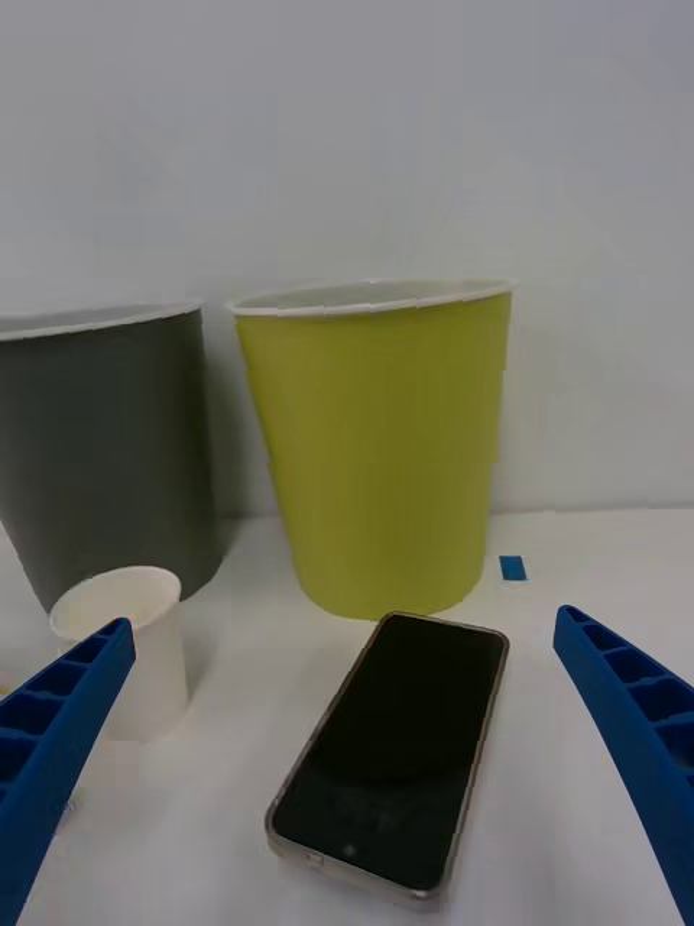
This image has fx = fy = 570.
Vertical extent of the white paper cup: 0.082 m
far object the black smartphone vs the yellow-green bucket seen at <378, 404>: the yellow-green bucket
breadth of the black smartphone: 0.077 m
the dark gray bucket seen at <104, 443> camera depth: 0.392 m
